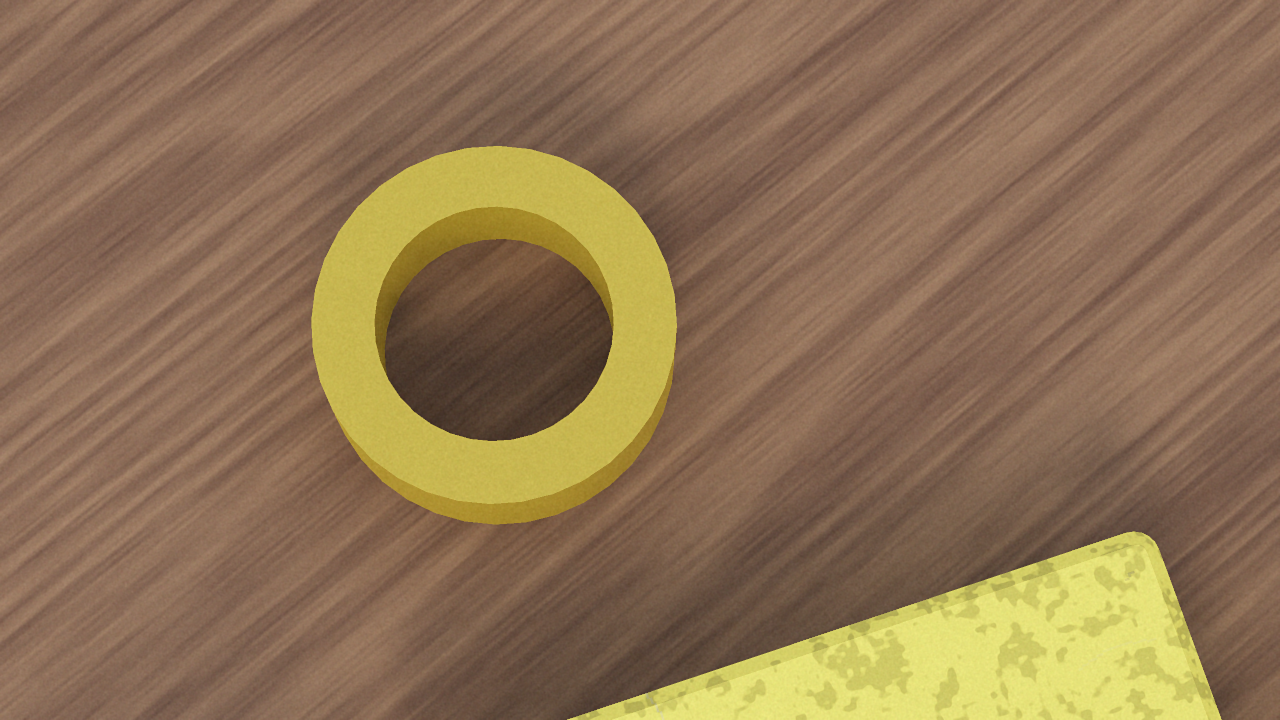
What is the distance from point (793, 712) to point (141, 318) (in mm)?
109

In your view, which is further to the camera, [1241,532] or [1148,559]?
[1241,532]

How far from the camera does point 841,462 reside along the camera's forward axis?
45.6cm

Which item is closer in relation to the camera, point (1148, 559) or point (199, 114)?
point (1148, 559)

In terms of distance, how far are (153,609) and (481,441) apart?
53 mm

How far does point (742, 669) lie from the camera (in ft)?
1.393

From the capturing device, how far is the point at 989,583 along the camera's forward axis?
0.427 m

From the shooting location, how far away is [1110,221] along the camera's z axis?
18.23 inches

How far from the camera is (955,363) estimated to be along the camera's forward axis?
18.07 inches

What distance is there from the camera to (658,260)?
442 millimetres

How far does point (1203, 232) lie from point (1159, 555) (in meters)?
0.057

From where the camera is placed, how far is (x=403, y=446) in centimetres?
43.7

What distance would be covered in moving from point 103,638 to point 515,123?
0.301ft

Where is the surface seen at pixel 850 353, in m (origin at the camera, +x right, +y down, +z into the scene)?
(0.029, -0.001, 0.459)

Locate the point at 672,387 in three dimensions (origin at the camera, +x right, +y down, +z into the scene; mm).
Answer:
(5, 4, 458)

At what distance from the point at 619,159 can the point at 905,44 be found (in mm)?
44

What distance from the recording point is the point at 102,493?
455mm

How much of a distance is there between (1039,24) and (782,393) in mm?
65

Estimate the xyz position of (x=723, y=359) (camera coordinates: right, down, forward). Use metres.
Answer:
(0.012, 0.000, 0.459)

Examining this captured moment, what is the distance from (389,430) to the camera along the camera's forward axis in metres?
0.438
